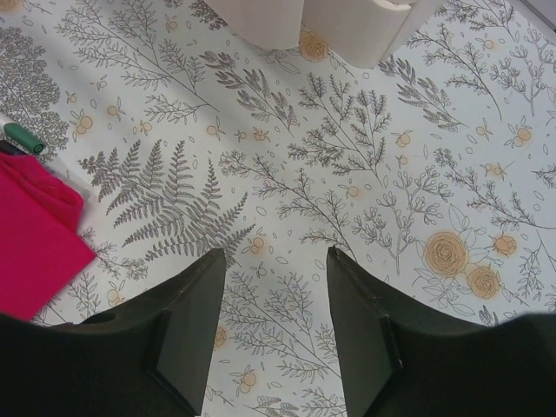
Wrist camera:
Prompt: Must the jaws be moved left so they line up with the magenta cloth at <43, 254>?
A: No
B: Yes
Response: B: Yes

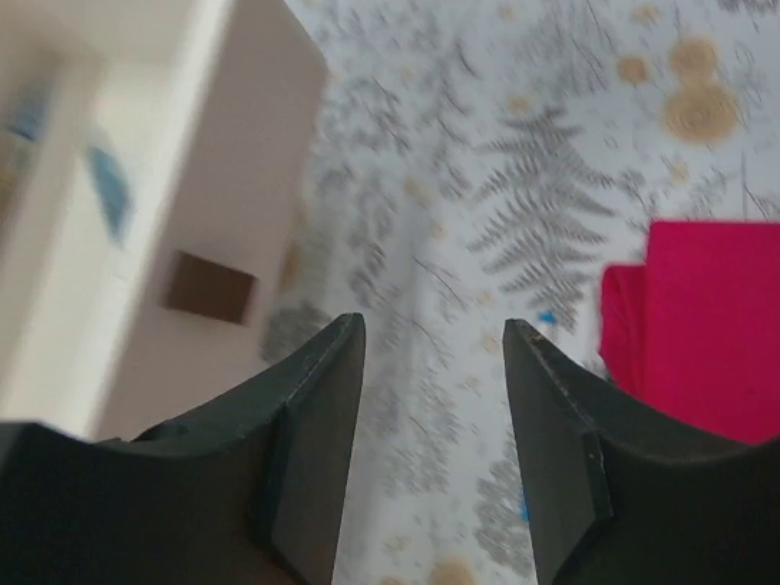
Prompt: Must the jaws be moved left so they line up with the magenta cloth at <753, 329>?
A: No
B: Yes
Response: A: No

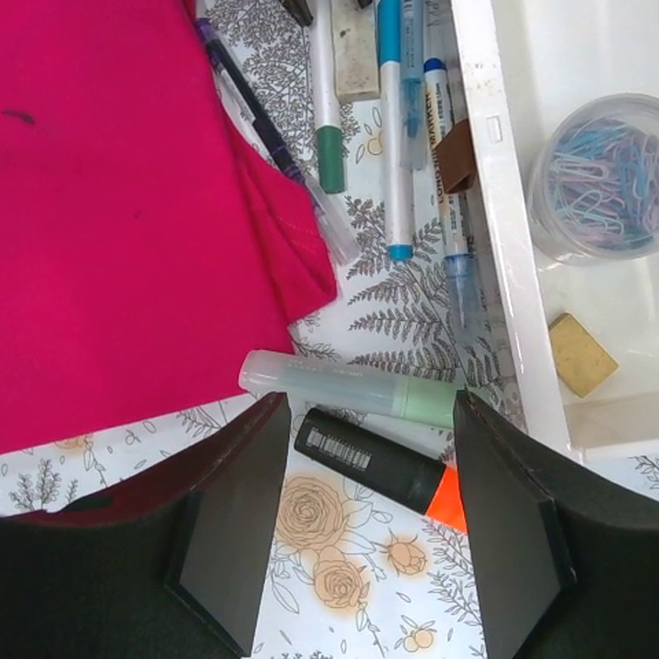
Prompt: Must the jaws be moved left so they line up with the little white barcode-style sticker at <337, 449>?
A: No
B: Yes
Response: B: Yes

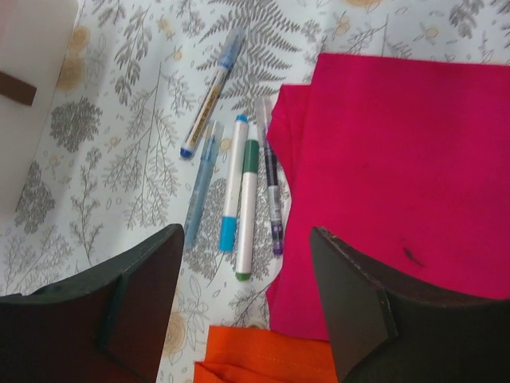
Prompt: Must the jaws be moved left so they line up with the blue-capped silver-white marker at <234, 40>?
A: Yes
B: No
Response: A: Yes

